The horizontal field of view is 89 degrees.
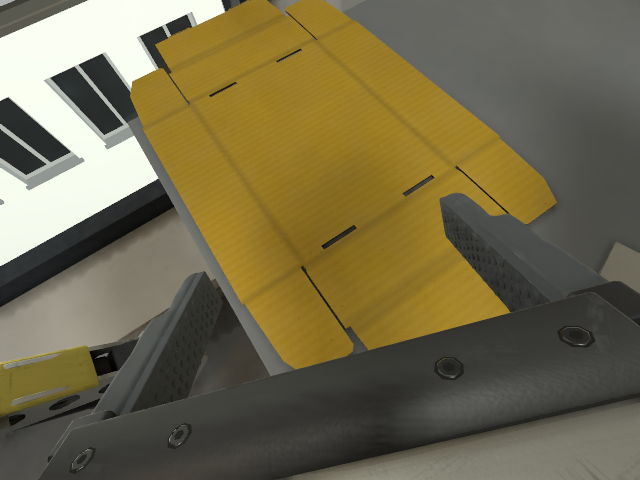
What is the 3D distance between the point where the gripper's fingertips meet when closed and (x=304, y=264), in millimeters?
142

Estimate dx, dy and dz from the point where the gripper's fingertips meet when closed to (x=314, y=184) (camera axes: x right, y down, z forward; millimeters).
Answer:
(-7, -62, 175)

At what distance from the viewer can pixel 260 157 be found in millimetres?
347

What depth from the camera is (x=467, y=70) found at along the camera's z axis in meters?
0.382

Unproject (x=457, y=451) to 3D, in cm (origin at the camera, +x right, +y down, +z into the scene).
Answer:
(1.8, 2.8, 4.4)

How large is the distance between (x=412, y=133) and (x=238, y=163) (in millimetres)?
187

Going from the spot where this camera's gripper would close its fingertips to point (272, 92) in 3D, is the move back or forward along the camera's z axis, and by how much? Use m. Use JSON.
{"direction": "forward", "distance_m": 0.234}

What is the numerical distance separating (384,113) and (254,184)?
16.3 centimetres

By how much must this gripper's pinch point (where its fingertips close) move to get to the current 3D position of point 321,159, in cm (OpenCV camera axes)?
(0.0, -9.0, 18.7)

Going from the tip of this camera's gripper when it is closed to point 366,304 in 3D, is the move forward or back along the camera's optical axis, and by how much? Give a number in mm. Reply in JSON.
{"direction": "forward", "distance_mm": 121}

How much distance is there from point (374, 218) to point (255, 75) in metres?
0.243

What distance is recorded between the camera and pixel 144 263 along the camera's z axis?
1002mm

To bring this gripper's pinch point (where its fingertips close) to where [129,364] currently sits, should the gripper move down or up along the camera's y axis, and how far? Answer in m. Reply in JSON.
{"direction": "down", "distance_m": 0.035}

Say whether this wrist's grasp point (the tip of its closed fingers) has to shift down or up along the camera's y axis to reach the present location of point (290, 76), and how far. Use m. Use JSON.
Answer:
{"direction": "up", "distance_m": 0.204}

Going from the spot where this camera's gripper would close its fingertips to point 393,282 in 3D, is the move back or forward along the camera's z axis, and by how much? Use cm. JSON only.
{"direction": "forward", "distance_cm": 12.7}

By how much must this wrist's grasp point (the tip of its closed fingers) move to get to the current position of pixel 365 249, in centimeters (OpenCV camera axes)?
(3.9, 0.2, 14.1)

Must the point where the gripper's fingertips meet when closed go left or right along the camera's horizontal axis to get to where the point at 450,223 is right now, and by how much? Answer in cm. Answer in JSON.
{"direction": "right", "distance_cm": 5.3}

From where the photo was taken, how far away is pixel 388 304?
272 mm

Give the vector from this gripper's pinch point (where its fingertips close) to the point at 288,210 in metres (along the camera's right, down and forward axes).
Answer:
(-0.032, -0.035, 0.165)

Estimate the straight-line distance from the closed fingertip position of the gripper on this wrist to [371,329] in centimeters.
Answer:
13.6
